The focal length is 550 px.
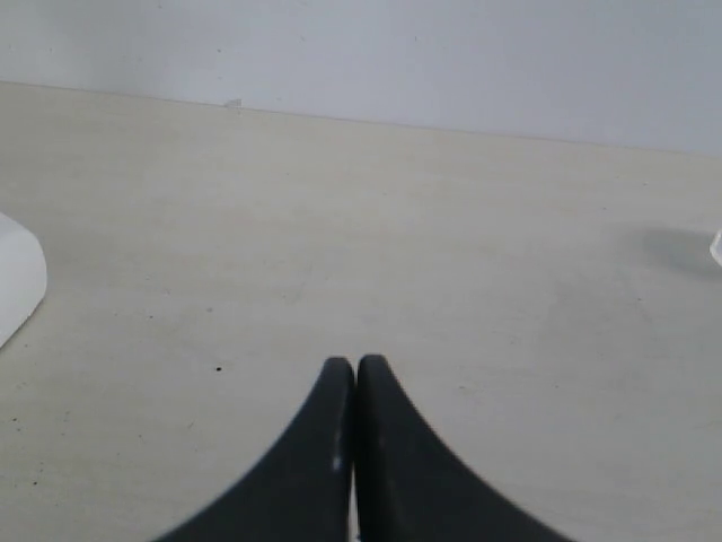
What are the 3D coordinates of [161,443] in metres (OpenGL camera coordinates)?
(-0.107, -0.106, -0.303)

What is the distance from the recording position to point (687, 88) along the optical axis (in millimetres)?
613

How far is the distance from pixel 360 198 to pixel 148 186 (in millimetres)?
198

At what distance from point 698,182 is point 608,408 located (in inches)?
14.75

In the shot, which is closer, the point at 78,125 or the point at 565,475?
the point at 565,475

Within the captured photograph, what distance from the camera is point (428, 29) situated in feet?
1.988

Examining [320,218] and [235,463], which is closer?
[235,463]

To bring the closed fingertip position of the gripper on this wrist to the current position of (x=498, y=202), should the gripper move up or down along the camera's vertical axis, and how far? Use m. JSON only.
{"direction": "up", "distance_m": 0.075}

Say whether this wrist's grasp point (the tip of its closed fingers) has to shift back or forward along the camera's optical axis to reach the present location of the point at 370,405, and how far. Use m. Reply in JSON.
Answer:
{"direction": "back", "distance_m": 0.026}

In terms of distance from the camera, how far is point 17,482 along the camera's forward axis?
11.01 inches

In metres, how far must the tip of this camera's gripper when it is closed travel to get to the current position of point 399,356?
0.251

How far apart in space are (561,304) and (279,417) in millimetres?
229

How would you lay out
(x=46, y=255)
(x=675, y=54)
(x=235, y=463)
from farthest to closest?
(x=675, y=54), (x=46, y=255), (x=235, y=463)

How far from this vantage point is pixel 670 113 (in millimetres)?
631

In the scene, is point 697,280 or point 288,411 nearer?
point 288,411

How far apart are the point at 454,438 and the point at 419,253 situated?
177 millimetres

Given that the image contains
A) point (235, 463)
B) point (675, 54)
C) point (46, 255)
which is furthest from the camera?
point (675, 54)

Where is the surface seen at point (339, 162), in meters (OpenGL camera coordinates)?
(-0.022, 0.090, -0.587)

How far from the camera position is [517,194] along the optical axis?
1.819 feet

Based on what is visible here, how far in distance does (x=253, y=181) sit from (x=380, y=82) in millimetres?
209

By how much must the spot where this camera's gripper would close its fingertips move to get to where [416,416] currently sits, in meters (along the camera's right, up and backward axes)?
(0.010, 0.004, 0.028)

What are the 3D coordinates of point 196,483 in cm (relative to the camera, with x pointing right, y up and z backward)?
(-8.3, -12.1, -28.6)

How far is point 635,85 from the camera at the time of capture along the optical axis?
616 millimetres

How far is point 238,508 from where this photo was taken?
0.065m

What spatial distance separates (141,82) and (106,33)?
0.210 feet

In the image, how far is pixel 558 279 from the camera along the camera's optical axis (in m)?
0.446

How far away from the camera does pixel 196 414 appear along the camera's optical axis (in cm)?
31.9
